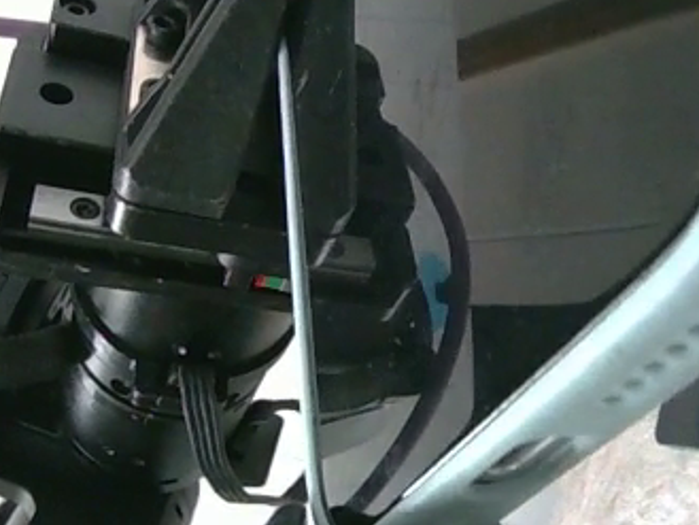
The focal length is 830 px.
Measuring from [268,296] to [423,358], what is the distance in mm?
87

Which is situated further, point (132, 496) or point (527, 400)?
point (132, 496)

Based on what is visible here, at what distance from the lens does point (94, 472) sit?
242 mm

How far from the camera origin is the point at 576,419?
0.060 metres

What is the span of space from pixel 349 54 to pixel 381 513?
0.081 metres

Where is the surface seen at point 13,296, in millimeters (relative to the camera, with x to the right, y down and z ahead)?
(-88, 9, 220)

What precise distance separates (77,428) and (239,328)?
7.5 centimetres

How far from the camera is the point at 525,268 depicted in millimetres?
67

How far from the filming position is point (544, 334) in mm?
60

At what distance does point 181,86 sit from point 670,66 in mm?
103

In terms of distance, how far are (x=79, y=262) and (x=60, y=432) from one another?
3.97 inches

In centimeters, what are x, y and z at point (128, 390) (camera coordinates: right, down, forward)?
(-5.5, 3.2, 20.9)

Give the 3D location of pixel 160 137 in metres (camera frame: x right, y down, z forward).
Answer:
(-0.032, -0.022, 0.143)

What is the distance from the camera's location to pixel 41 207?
0.160 metres

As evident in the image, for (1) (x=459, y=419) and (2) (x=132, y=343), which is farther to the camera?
(2) (x=132, y=343)

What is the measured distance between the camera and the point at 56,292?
9.06 inches

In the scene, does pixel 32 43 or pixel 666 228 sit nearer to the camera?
pixel 666 228

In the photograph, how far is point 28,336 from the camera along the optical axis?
221mm

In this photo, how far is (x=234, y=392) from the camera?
211 mm

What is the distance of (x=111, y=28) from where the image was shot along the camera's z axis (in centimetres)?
17.7

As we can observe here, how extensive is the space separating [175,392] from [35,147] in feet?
0.239

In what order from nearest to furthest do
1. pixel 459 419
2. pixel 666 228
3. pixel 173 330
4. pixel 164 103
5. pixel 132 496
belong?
pixel 666 228 < pixel 459 419 < pixel 164 103 < pixel 173 330 < pixel 132 496

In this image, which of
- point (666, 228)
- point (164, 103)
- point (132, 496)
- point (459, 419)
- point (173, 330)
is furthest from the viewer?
point (132, 496)
